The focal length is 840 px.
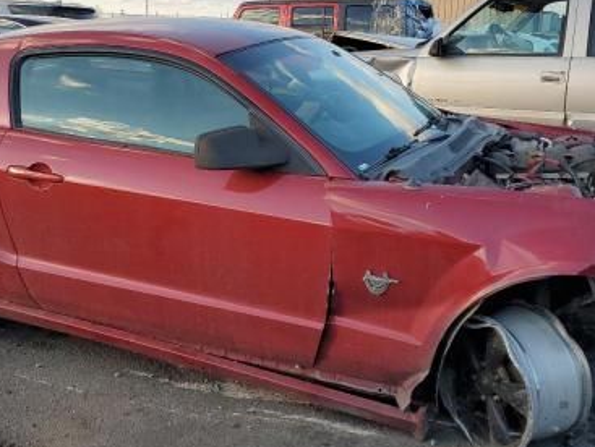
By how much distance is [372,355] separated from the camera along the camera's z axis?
125 inches

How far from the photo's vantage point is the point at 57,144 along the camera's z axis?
3582mm

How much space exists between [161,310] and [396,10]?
11768 mm

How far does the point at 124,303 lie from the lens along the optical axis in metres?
3.52

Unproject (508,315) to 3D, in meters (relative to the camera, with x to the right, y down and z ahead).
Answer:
(0.78, 0.34, 3.14)

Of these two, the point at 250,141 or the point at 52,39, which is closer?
the point at 250,141

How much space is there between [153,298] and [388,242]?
3.42ft

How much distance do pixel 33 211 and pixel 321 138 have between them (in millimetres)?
1320

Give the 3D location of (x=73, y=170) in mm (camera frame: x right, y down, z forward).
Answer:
(-946, -223, 3489)

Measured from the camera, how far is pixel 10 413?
11.6ft

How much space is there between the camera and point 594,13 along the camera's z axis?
6658 millimetres

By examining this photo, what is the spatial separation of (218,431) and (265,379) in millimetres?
308

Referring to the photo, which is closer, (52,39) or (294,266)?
(294,266)

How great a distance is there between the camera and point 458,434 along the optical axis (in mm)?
3373

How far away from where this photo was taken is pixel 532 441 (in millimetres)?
3250

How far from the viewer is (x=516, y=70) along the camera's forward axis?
22.7ft

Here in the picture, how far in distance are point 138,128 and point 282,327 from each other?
3.43 ft

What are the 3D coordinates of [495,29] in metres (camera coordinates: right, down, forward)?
(1.69, -1.66, 7.20)

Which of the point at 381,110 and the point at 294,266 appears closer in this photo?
the point at 294,266

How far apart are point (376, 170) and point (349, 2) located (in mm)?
12081

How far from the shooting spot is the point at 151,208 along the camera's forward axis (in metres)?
3.34
